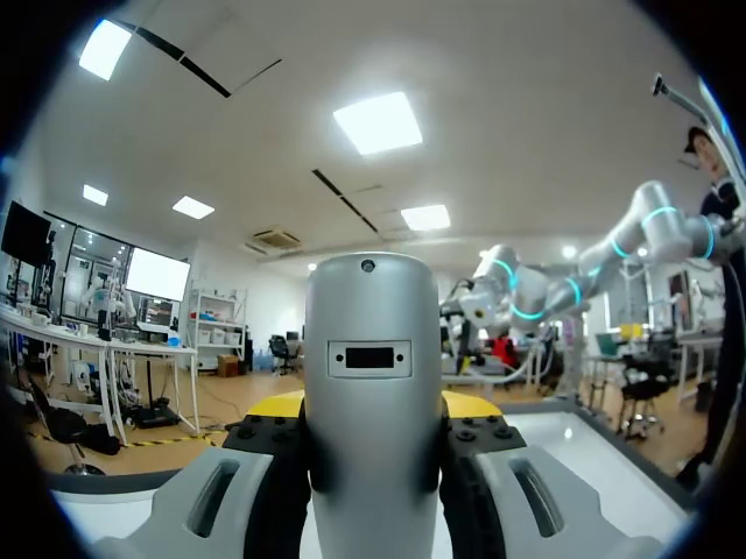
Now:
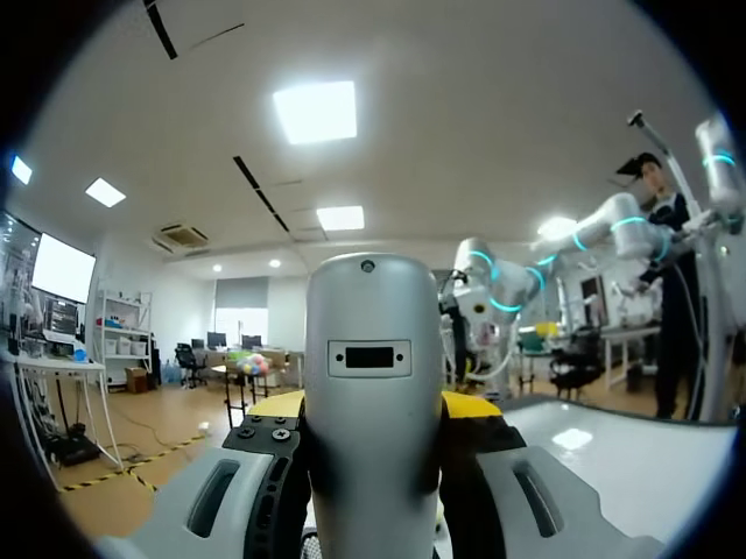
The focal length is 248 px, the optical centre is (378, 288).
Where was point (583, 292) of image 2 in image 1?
[670, 290]
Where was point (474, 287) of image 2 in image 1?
[476, 294]
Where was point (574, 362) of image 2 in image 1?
[646, 370]
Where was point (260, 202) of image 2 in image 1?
[345, 206]
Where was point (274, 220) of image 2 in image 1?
[362, 222]
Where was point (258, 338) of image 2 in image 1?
hidden
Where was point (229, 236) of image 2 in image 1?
[320, 239]
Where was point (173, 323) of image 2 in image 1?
[269, 316]
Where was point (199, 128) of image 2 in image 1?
[274, 149]
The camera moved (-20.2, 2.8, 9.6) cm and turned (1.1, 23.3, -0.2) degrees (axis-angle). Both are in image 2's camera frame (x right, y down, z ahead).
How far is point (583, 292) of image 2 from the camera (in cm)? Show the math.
In image 1: (670, 290)
Lens distortion: too large to triangulate
Depth ≈ 407.5 cm
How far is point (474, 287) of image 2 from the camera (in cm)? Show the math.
In image 1: (476, 294)
Lens distortion: small
Without the rotation = (476, 294) rotated by (-1.1, -23.3, 0.2) degrees = (370, 298)
Shift in x = 370 - 474 = -104 px
Pixels from centre = 370 - 378 = -8 px
Depth = (focal length * move right - pixels from centre * move ahead) / shift = (248 * (-20.2) - (-8) * 9.6) / (-104) = (-5009.6 - (-76.8)) / (-104) = -4932.8 / (-104) = 47.4 cm
